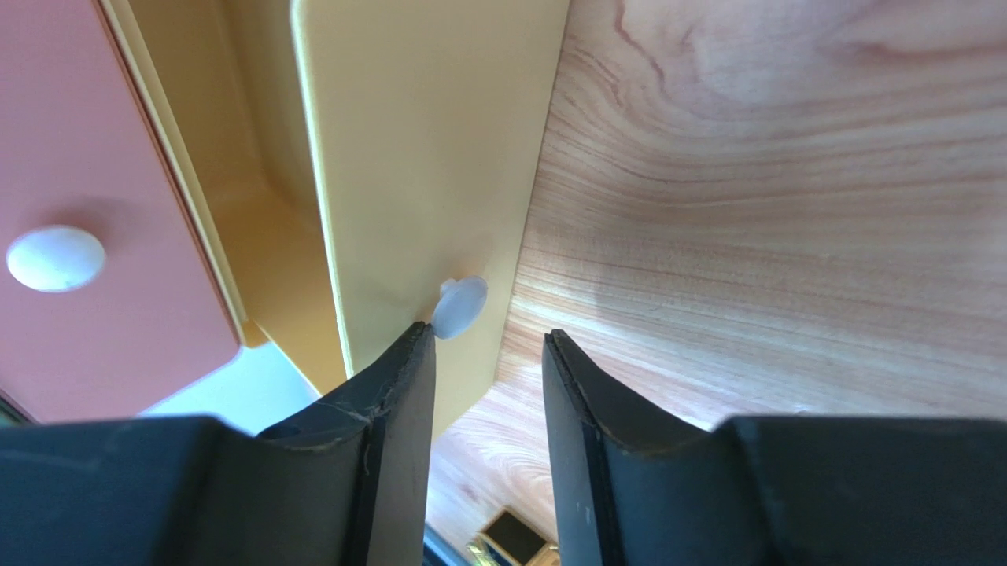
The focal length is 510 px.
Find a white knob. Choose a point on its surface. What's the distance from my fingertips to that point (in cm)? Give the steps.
Where the fingertips would meet: pixel (494, 339), depth ≈ 14.9 cm
White knob: pixel (57, 254), depth ≈ 14.3 cm
Forward = object depth - fingertip depth = 14.3 - 14.9 = -0.6 cm
Right of the fingertips ≈ -12.4 cm
Down from the fingertips ≈ -2.5 cm
Straight-line distance = √(forward² + right² + down²) = √((-0.6)² + (-12.4)² + (-2.5)²) = 12.7 cm
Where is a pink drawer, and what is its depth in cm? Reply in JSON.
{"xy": [110, 343], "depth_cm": 18.0}
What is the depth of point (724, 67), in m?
0.099
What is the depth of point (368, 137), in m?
0.100
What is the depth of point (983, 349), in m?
0.089
